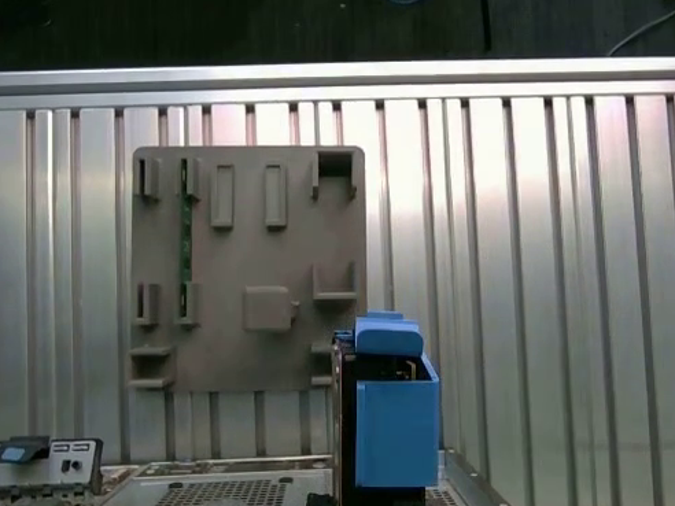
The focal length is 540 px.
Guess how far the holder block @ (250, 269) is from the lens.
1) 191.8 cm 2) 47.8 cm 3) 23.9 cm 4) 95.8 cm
2)

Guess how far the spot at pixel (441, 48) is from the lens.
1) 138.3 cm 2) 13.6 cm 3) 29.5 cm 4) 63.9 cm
1)

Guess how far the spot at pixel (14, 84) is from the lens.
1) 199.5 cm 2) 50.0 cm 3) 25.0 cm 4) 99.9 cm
2)

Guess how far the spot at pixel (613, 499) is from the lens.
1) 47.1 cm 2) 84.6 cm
1)

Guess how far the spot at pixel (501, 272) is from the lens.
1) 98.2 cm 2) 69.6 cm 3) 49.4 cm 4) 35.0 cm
3)

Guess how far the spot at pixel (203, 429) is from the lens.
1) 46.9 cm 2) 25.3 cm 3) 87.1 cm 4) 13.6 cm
1)

